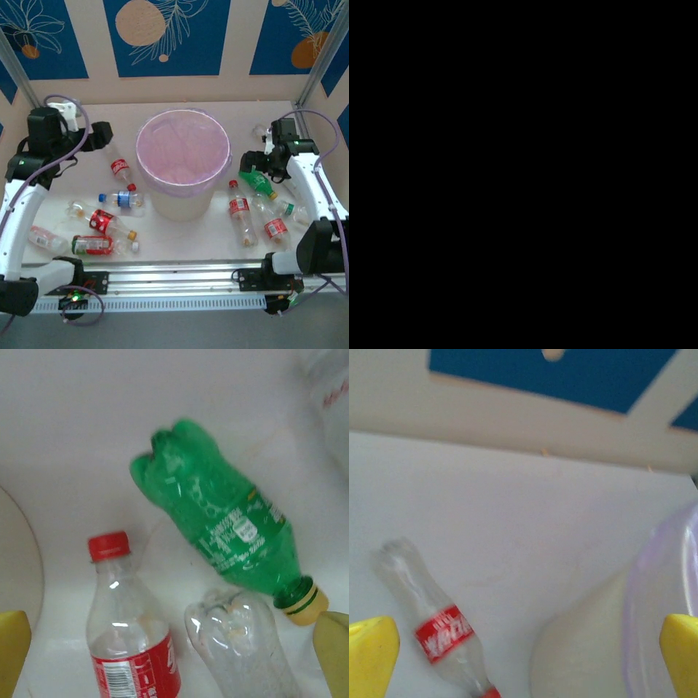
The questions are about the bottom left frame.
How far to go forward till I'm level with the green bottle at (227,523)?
~8.7 cm

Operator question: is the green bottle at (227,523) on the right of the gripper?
Yes

